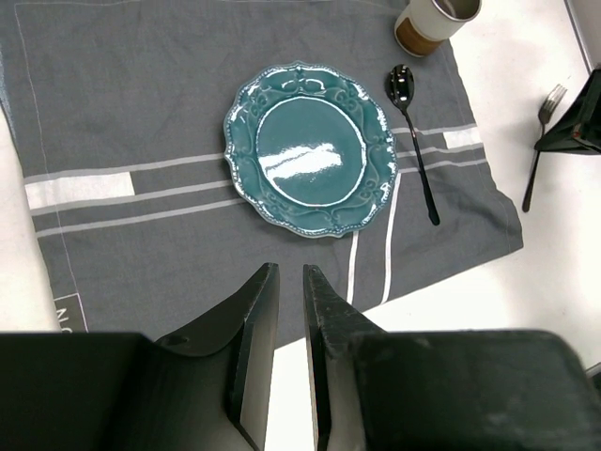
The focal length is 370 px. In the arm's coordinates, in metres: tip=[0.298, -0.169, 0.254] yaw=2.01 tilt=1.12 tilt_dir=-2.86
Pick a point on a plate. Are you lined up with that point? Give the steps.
Plate: at (312, 159)
Where the gripper would land if it went straight down: (225, 292)
Error right in the picture ≈ 0.091 m
Error up in the picture ≈ 0.149 m
Picture right, in the arm's axes = (cos(yaw), sin(yaw)) = (cos(2.01), sin(2.01)) = (-0.425, 0.905)
Picture up, in the arm's axes = (-sin(yaw), cos(yaw)) = (-0.905, -0.425)
Move = error right × picture right + error up × picture up = 0.091 × (-0.425, 0.905) + 0.149 × (-0.905, -0.425) = (-0.174, 0.019) m
New position = tip + move = (0.298, -0.169) + (-0.174, 0.019) = (0.124, -0.150) m
Distance to move = √((-0.174)² + 0.019²) = 0.175 m
Lined up (within 0.02 m)? 0.175 ≥ 0.02, so no
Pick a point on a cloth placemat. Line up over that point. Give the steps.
Cloth placemat: at (117, 96)
Where the gripper would land if it went straight down: (225, 292)
Error right in the picture ≈ -0.114 m
Error up in the picture ≈ 0.192 m
Picture right, in the arm's axes = (cos(yaw), sin(yaw)) = (cos(2.01), sin(2.01)) = (-0.425, 0.905)
Picture up, in the arm's axes = (-sin(yaw), cos(yaw)) = (-0.905, -0.425)
Move = error right × picture right + error up × picture up = -0.114 × (-0.425, 0.905) + 0.192 × (-0.905, -0.425) = (-0.125, -0.185) m
New position = tip + move = (0.298, -0.169) + (-0.125, -0.185) = (0.173, -0.354) m
Distance to move = √((-0.125)² + (-0.185)²) = 0.223 m
Already lined up (within 0.02 m)? 0.223 ≥ 0.02, so no
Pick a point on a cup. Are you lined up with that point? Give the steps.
Cup: at (426, 23)
Where the gripper would land if it went straight down: (225, 292)
Error right in the picture ≈ 0.223 m
Error up in the picture ≈ 0.322 m
Picture right, in the arm's axes = (cos(yaw), sin(yaw)) = (cos(2.01), sin(2.01)) = (-0.425, 0.905)
Picture up, in the arm's axes = (-sin(yaw), cos(yaw)) = (-0.905, -0.425)
Move = error right × picture right + error up × picture up = 0.223 × (-0.425, 0.905) + 0.322 × (-0.905, -0.425) = (-0.386, 0.065) m
New position = tip + move = (0.298, -0.169) + (-0.386, 0.065) = (-0.088, -0.104) m
Distance to move = √((-0.386)² + 0.065²) = 0.391 m
Lined up (within 0.02 m)? 0.391 ≥ 0.02, so no
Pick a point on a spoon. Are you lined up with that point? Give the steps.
Spoon: at (399, 85)
Where the gripper would land if it went straight down: (225, 292)
Error right in the picture ≈ 0.207 m
Error up in the picture ≈ 0.260 m
Picture right, in the arm's axes = (cos(yaw), sin(yaw)) = (cos(2.01), sin(2.01)) = (-0.425, 0.905)
Picture up, in the arm's axes = (-sin(yaw), cos(yaw)) = (-0.905, -0.425)
Move = error right × picture right + error up × picture up = 0.207 × (-0.425, 0.905) + 0.260 × (-0.905, -0.425) = (-0.323, 0.077) m
New position = tip + move = (0.298, -0.169) + (-0.323, 0.077) = (-0.025, -0.092) m
Distance to move = √((-0.323)² + 0.077²) = 0.332 m
Lined up (within 0.02 m)? 0.332 ≥ 0.02, so no
